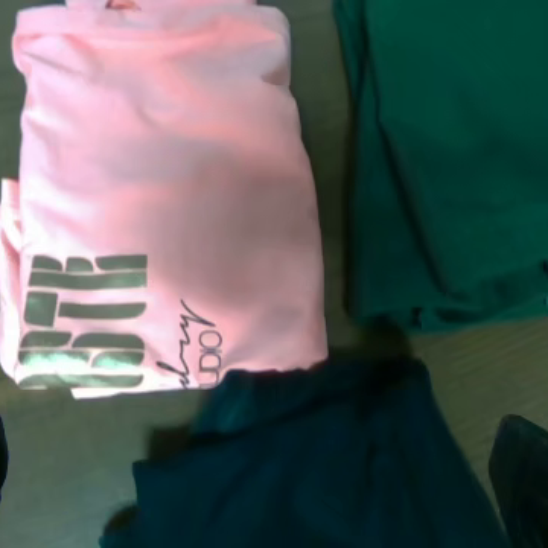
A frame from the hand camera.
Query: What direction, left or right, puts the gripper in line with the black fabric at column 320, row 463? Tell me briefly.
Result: right
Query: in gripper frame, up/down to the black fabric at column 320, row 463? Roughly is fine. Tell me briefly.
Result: Should be 12 cm down.
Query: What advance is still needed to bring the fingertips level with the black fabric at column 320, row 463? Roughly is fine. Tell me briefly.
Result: 11 cm.
